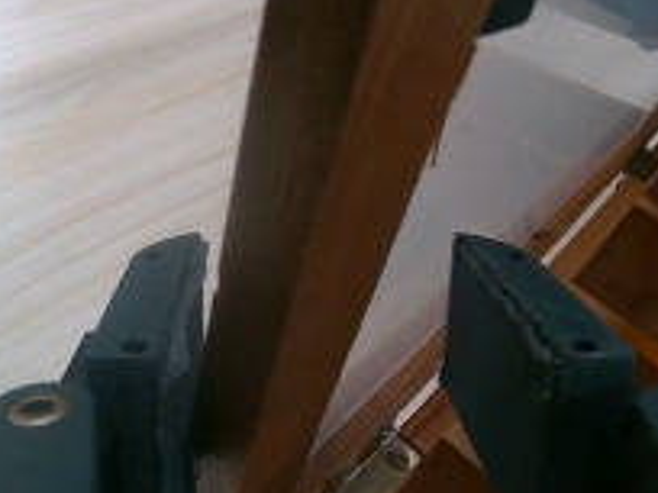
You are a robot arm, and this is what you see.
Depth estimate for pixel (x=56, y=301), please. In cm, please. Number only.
20.3
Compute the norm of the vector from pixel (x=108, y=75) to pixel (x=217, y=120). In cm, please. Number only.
5.1
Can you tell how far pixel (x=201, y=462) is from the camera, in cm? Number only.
8.1
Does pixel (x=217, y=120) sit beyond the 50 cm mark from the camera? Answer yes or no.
no
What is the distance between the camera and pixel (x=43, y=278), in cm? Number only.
20.7
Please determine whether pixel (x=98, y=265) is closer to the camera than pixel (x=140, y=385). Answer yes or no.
no
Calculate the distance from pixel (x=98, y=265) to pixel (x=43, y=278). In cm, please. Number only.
1.8
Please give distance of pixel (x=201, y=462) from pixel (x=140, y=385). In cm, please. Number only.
1.6
